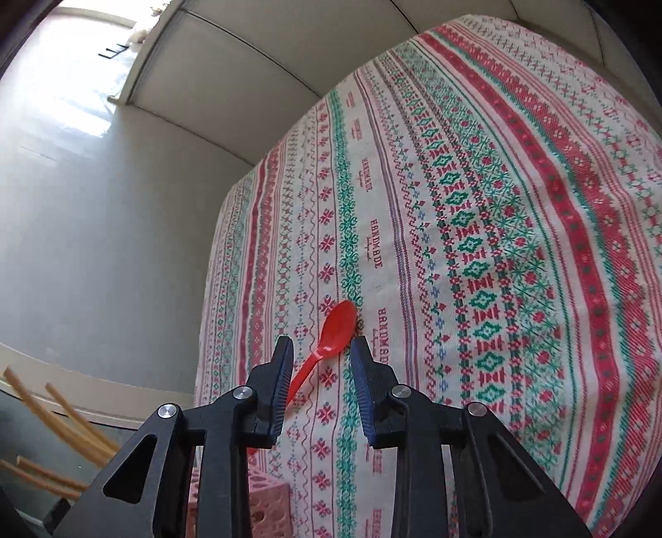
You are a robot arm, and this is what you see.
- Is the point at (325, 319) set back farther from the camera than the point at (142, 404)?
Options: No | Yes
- No
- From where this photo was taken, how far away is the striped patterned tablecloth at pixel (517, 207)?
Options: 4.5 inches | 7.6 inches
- 4.5 inches
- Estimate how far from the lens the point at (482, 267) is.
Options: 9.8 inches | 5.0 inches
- 5.0 inches
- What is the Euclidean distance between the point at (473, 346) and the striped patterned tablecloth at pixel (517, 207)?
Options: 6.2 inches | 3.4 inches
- 3.4 inches
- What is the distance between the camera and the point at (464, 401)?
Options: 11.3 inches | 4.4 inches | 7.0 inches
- 4.4 inches
